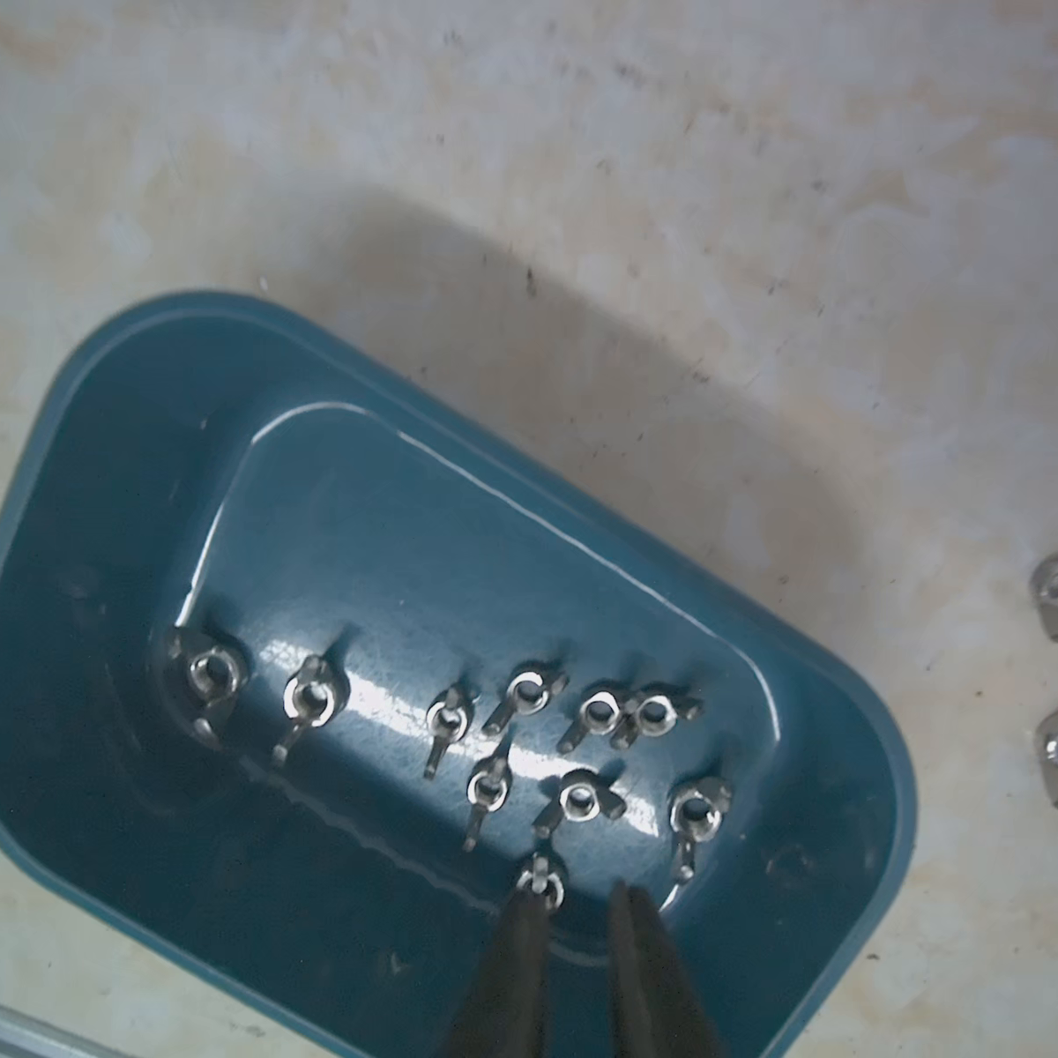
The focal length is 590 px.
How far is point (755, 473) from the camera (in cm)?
20.3
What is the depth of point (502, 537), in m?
0.208
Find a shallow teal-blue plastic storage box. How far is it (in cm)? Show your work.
Location: (19, 596)
Opposite edges: (6, 498), (821, 1002)
Apparent size = √((821 - 6)² + (1002 - 498)²) = 958 px
Real size ≈ 25.2 cm
Depth = focal length · real size / apparent size = 590 · 25.2 / 958 = 15.5 cm
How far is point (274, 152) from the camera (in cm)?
19.5
